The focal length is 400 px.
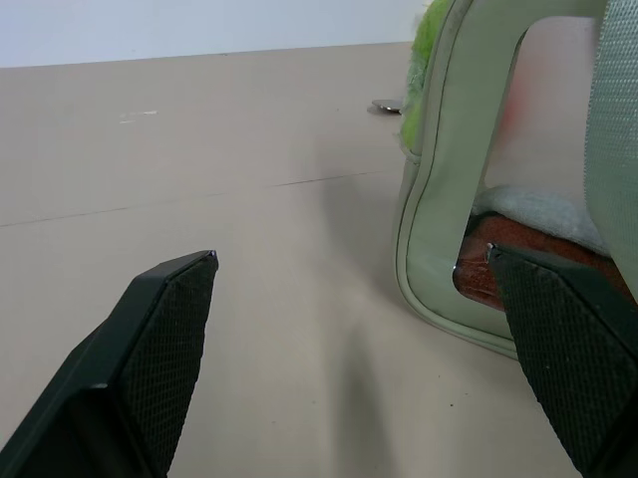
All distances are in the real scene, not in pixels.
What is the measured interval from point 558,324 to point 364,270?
5.56 inches

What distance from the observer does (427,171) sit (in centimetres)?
15.2

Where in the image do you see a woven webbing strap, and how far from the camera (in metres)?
(615, 120), 0.102 metres

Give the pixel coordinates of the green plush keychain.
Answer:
(423, 61)

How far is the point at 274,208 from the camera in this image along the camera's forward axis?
0.259 m

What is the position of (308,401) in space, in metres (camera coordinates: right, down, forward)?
(-0.005, 0.063, 0.153)

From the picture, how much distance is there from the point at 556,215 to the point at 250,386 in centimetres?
17.2

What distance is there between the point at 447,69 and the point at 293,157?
19.5 centimetres

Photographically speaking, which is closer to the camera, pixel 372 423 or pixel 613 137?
pixel 613 137

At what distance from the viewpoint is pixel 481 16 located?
0.394ft

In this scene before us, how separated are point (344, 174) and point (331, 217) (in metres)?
0.056

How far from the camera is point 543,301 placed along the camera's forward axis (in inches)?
3.10

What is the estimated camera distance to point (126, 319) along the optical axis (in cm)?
6.6

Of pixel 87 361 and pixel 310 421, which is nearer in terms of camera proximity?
pixel 87 361

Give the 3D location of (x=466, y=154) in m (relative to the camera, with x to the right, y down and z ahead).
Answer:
(0.053, -0.031, 0.144)

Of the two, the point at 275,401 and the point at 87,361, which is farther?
the point at 275,401

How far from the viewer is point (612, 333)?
0.061 meters

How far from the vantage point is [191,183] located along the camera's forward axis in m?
0.283

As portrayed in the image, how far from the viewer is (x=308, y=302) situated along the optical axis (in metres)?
0.195
